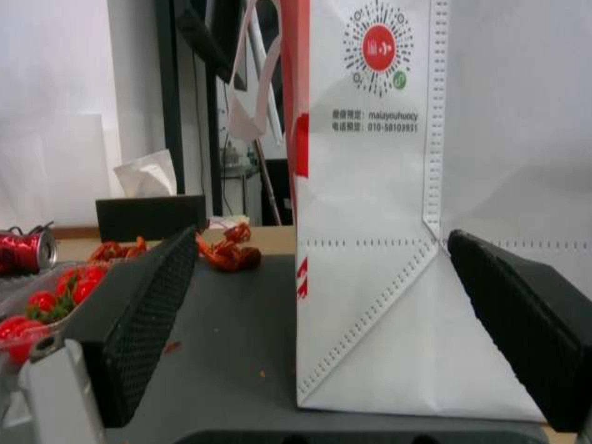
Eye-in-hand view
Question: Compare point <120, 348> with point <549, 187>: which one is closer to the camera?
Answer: point <120, 348>

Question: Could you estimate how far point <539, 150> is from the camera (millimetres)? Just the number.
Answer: 195

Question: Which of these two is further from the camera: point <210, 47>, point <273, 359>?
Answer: point <210, 47>

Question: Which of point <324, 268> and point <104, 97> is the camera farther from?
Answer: point <104, 97>

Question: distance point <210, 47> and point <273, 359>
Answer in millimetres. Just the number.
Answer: 908

